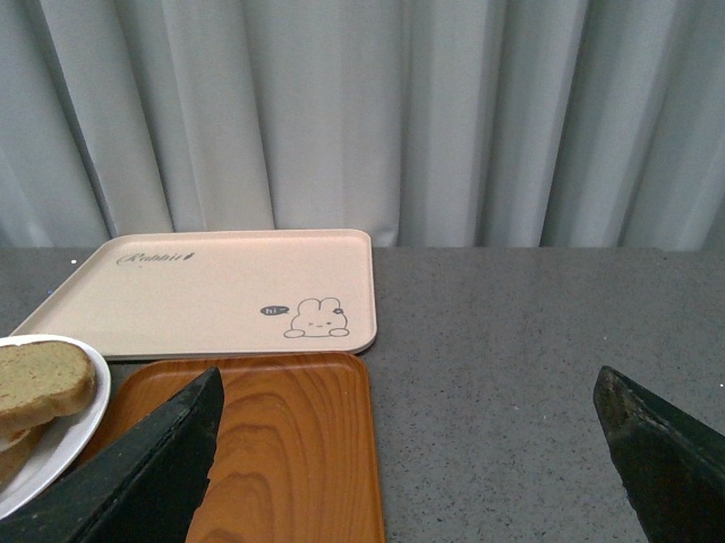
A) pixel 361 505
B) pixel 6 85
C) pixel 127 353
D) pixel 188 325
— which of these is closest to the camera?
pixel 361 505

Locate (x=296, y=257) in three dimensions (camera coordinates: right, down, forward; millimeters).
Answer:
(-91, -26, 607)

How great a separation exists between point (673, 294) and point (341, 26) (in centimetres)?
50.0

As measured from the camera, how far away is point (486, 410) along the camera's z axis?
15.27 inches

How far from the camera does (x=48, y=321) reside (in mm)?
504

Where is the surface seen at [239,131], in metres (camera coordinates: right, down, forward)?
(-0.156, -0.183, 0.566)

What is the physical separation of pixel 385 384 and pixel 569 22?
453 mm

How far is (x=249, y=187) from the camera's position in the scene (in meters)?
0.613

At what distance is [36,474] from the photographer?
322mm

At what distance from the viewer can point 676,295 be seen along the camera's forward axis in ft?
1.752

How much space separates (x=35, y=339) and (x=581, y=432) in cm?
49.5

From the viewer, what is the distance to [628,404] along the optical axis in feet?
0.286

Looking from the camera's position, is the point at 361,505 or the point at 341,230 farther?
the point at 341,230

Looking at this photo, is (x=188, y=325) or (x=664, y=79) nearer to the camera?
(x=188, y=325)

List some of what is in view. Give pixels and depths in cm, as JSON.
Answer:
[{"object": "curtain", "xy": [340, 113], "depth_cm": 55.9}]

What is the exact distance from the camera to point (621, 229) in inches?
26.40

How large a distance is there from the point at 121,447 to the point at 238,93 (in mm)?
541

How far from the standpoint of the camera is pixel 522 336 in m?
0.472
